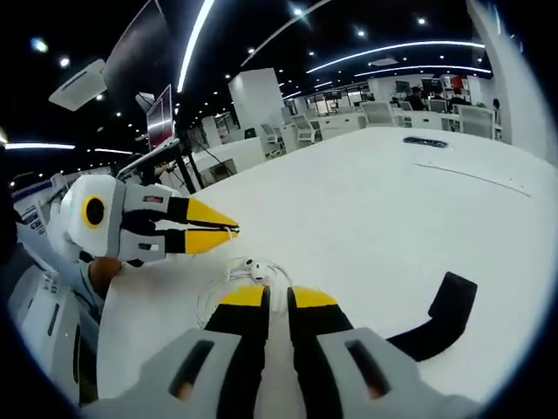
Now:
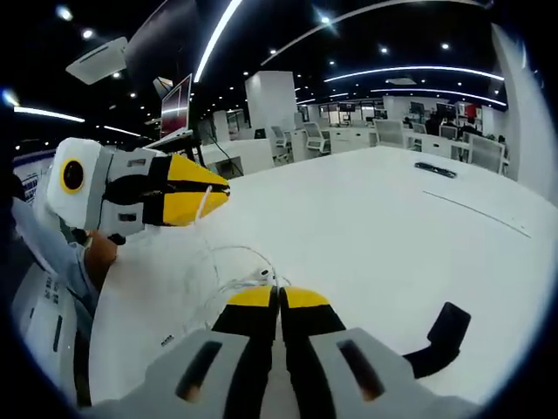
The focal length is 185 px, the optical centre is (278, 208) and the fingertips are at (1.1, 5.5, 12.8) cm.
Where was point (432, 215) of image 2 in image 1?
[423, 184]
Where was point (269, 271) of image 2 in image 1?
[254, 261]
